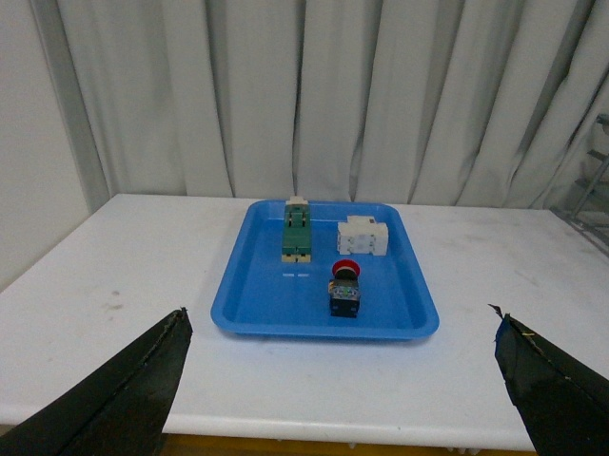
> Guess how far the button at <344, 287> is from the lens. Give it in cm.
It's about 47.2 cm away.
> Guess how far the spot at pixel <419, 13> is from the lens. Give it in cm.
It's about 54.5 cm away.
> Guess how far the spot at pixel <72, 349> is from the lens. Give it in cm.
It's about 42.0 cm away.
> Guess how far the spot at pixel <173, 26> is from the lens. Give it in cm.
It's about 56.8 cm away.
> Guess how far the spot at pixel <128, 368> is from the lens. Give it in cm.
It's about 7.5 cm away.
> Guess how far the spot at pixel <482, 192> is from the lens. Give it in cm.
It's about 71.6 cm away.
